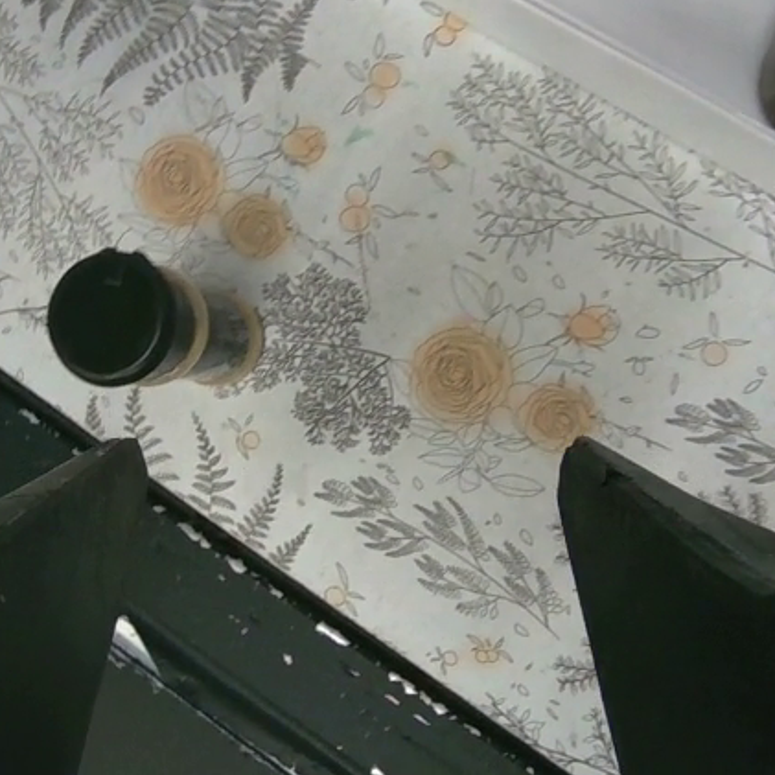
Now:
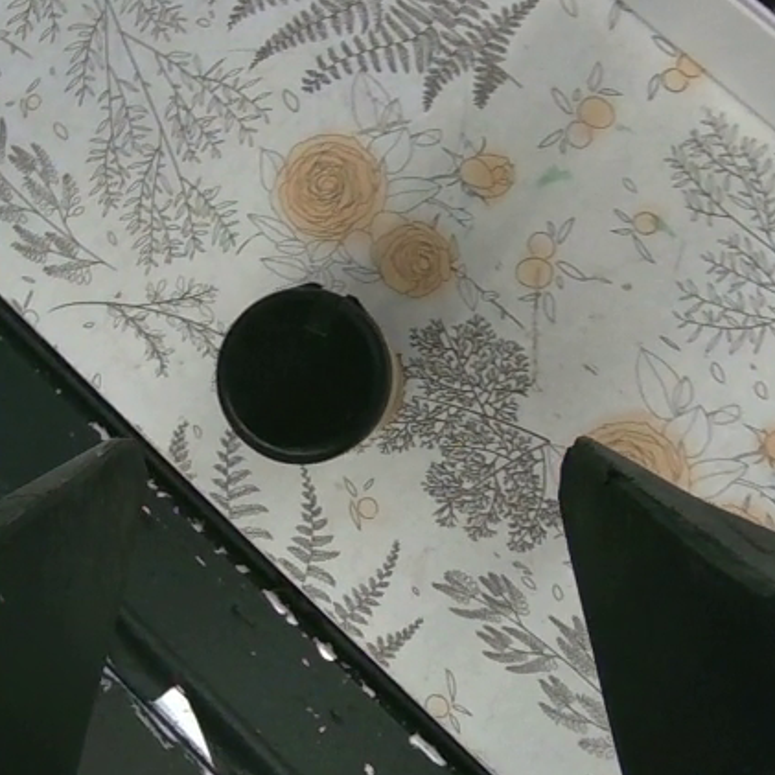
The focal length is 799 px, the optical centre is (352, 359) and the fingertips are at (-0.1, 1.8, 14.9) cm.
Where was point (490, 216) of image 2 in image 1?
[311, 178]
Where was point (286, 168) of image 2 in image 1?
[142, 171]
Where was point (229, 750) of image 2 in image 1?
[171, 661]
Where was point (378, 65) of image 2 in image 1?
[201, 72]
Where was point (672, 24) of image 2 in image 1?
out of view
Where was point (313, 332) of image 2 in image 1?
[110, 284]
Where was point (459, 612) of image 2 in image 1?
[339, 514]
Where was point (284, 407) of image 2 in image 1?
[101, 348]
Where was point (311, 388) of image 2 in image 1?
[117, 329]
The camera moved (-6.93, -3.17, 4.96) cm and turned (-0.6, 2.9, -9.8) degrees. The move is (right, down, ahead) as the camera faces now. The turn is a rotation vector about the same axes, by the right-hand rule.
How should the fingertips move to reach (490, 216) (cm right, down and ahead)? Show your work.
In image 1: (311, 178)
Lens distortion: small
Corrected for the turn = (311, 178) rotated by (0.6, -2.9, 9.8) degrees = (303, 161)
Disparity in x = 303 - 490 = -187 px
Pixels from centre = 303 - 352 = -49 px
Depth = (focal length * move right - pixels from centre * move ahead) / disparity = (799 * (-6.93) - (-49) * 4.96) / (-187) = (-5537.07 - (-243.04)) / (-187) = -5294.03 / (-187) = 28.3 cm
Right of the camera = (x - centre x) * depth / focal length = (490 - 352) * 28.3 / 799 = 4.9 cm
Down from the camera = (y - centre y) * depth / focal length = (216 - 359) * 28.3 / 799 = -5.1 cm
Offset = (right, down, depth) - fingertips = (4.9, -5.1, 28.3) - (-0.1, 1.8, 14.9) = (5.0, -6.9, 13.4) cm
Is that point where the fingertips would close? no
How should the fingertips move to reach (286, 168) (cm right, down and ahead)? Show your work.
In image 1: (142, 171)
Lens distortion: small
Corrected for the turn = (142, 171) rotated by (0.6, -2.9, 9.8) degrees = (134, 122)
Disparity in x = 134 - 286 = -152 px
Pixels from centre = 134 - 352 = -218 px
Depth = (focal length * move right - pixels from centre * move ahead) / disparity = (799 * (-6.93) - (-218) * 4.96) / (-152) = (-5537.07 - (-1081.28)) / (-152) = -4455.79 / (-152) = 29.3 cm
Right of the camera = (x - centre x) * depth / focal length = (286 - 352) * 29.3 / 799 = -2.4 cm
Down from the camera = (y - centre y) * depth / focal length = (168 - 359) * 29.3 / 799 = -7.0 cm
Offset = (right, down, depth) - fingertips = (-2.4, -7.0, 29.3) - (-0.1, 1.8, 14.9) = (-2.3, -8.8, 14.4) cm
Is that point where the fingertips would close? no
